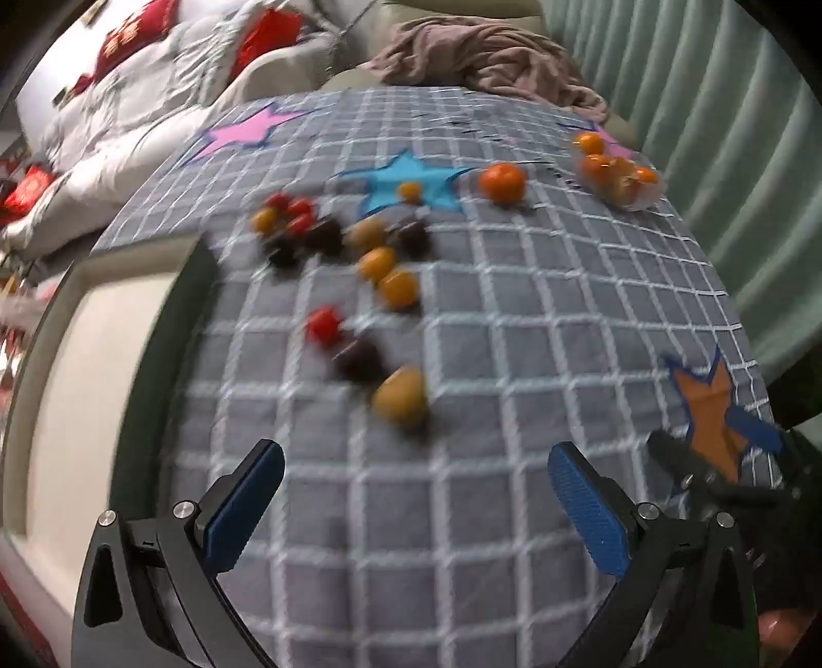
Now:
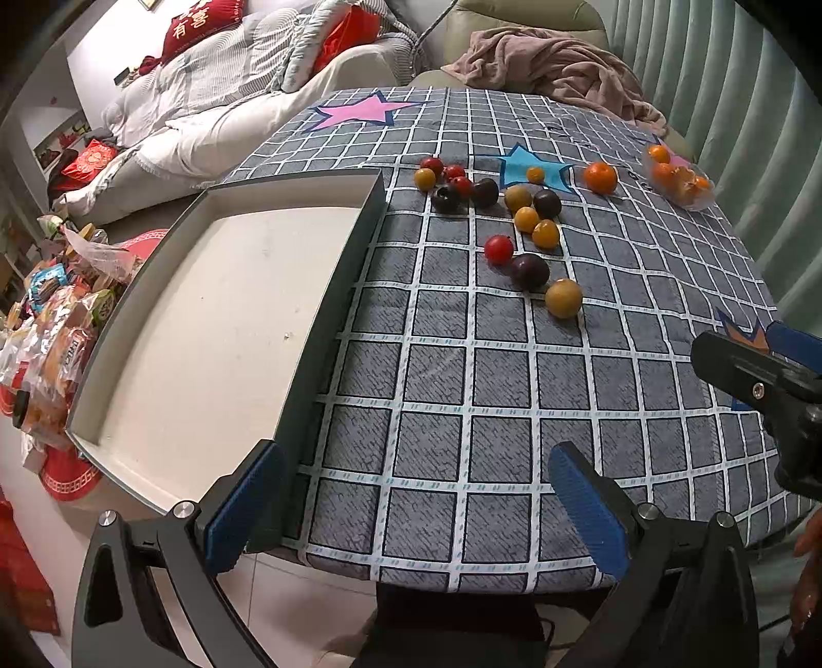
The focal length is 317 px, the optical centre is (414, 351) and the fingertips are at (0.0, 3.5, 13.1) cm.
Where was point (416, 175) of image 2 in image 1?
[255, 220]
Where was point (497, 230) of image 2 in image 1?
[335, 289]
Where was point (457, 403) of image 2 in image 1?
[266, 540]
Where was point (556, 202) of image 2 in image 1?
[423, 233]
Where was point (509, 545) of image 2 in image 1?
out of view
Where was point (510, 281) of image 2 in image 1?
[340, 370]
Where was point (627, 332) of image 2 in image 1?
[509, 428]
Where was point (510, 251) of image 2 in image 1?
[338, 328]
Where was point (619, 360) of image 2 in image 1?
[487, 480]
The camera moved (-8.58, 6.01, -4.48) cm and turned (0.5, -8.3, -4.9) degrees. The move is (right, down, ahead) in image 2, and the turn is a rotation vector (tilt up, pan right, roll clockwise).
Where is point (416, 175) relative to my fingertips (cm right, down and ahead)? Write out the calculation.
Match in image 1: (255, 220)
Lens distortion: too large to triangulate
Depth by eye ≈ 26.8 cm
Right of the camera ≈ 0.2 cm
Down from the camera ≈ -16.6 cm
From the fingertips = (right, down, depth) - fingertips = (0.2, -16.6, 26.8) - (0.0, 3.5, 13.1) = (0.2, -20.1, 13.7) cm
If I closed now, would that point be between the fingertips? no
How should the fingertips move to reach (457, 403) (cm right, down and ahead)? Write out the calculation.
Match in image 1: (266, 540)
Lens distortion: too large to triangulate
Depth by eye ≈ 17.5 cm
Right of the camera = (x - centre x) · depth / focal length = (457 - 414) · 17.5 / 317 = 2.4 cm
Down from the camera = (y - centre y) · depth / focal length = (403 - 351) · 17.5 / 317 = 2.9 cm
From the fingertips = (right, down, depth) - fingertips = (2.4, 2.9, 17.5) - (0.0, 3.5, 13.1) = (2.4, -0.6, 4.4) cm
If I closed now, would that point be between the fingertips? no
